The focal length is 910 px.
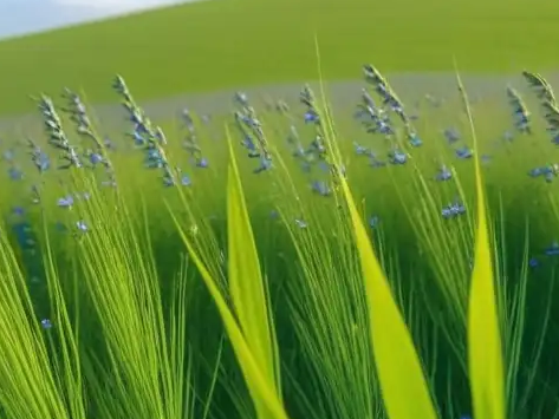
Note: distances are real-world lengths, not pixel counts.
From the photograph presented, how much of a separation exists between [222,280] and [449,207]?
36cm

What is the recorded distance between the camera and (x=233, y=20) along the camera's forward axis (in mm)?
15515

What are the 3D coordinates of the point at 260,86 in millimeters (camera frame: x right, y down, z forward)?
(-227, -1408, 10592)

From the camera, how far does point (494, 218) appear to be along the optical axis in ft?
4.65

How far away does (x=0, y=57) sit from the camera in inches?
663

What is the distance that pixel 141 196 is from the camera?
58.3 inches

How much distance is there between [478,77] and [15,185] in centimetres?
663

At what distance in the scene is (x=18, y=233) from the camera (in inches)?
77.4

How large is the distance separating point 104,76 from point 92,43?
332 centimetres

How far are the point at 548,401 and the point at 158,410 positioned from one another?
2.30 feet

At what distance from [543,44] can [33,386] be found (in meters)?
9.87

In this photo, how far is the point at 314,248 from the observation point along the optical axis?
0.86 meters

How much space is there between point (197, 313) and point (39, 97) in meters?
0.47

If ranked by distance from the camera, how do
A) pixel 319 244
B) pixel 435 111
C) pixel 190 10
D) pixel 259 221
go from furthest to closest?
pixel 190 10 > pixel 435 111 > pixel 259 221 > pixel 319 244

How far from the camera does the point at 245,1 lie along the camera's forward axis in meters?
17.3

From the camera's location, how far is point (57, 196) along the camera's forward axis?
2043 millimetres

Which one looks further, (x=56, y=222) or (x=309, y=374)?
(x=56, y=222)

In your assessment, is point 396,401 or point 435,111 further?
point 435,111

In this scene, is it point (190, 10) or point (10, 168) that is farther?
point (190, 10)

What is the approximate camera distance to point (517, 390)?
45.5 inches

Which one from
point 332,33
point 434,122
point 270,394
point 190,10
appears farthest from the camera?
point 190,10

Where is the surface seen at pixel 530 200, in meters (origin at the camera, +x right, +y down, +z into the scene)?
(0.45, -0.02, 1.68)

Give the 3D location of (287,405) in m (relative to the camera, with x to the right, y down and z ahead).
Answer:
(0.01, 0.26, 1.20)
